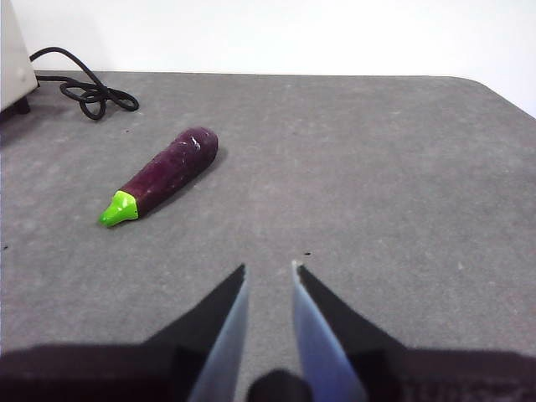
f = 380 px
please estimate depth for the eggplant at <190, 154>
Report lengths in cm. 38.6 cm
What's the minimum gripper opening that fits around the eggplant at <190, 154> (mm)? 37 mm
